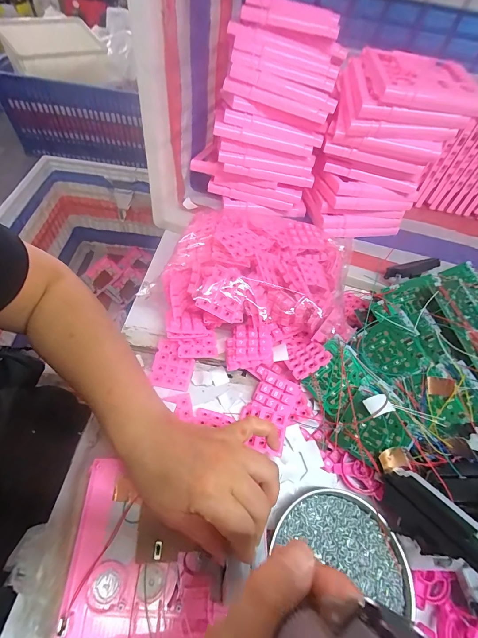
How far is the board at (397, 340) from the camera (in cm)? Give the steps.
Endpoints: (359, 357), (429, 357)
Physical size: about 8.7 cm
Size in pixels = 429 - 359 = 70 px
Focal length: about 300 px
Distance from the camera = focal length * physical size / size in pixels = 300 * 8.7 / 70 = 37.3 cm
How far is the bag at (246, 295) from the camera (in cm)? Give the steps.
Endpoints: (161, 284), (343, 284)
Physical size: about 25.3 cm
Size in pixels = 343 - 161 = 182 px
Distance from the camera = focal length * physical size / size in pixels = 300 * 25.3 / 182 = 41.7 cm
